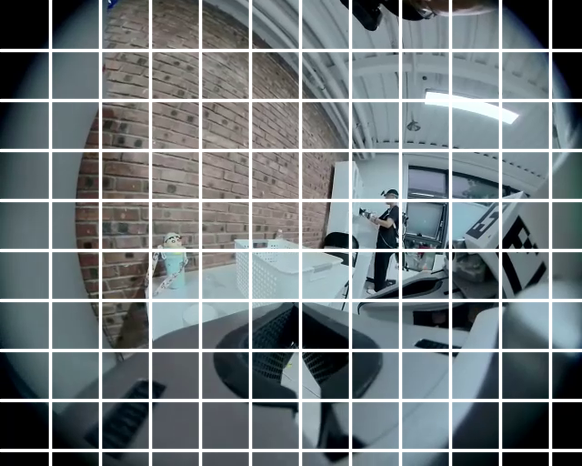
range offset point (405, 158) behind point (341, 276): 1.20m.
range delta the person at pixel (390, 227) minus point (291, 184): 0.39m.
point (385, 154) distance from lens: 2.27m.
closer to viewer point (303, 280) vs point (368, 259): Point (303, 280).
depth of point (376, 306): 0.12m.
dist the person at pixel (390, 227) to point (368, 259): 0.51m.
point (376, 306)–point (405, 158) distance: 3.37m.
